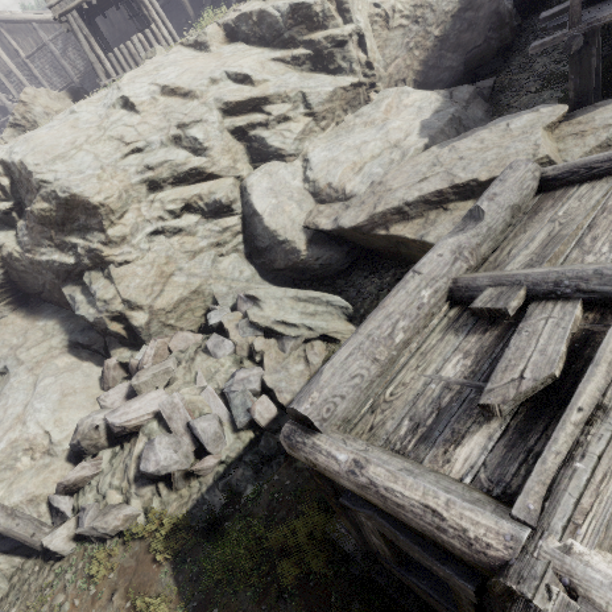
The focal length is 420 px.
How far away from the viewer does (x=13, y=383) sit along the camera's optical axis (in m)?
11.1

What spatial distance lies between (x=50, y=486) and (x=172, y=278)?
539cm

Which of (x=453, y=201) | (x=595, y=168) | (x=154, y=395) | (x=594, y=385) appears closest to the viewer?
(x=594, y=385)

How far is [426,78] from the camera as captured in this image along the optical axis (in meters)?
14.8

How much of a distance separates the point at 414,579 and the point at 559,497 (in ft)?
8.47

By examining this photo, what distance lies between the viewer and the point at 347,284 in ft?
34.2

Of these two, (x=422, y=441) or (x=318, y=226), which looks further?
(x=318, y=226)

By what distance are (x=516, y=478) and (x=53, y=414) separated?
1045cm

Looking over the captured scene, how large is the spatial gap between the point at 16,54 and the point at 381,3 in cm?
3199

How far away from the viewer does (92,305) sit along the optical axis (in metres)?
10.5

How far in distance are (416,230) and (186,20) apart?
20.8m

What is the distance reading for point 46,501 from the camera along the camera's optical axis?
8885 millimetres

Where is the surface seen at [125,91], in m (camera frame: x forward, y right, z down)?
(11.17, -4.87, -5.78)

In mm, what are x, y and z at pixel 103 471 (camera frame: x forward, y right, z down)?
(8550, -4226, 3444)

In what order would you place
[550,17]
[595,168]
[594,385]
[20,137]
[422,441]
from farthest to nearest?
[20,137]
[550,17]
[595,168]
[422,441]
[594,385]

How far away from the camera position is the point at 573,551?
7.09 ft

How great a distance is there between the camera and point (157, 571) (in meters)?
6.94

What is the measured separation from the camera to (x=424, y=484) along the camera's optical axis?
2.85 metres

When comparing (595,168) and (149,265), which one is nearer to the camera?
(595,168)

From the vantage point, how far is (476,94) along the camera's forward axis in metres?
13.7

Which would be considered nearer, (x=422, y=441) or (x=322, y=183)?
(x=422, y=441)

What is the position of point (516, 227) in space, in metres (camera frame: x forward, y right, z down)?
(5.17, 2.49, -0.93)

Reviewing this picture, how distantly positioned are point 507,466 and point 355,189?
8031 mm
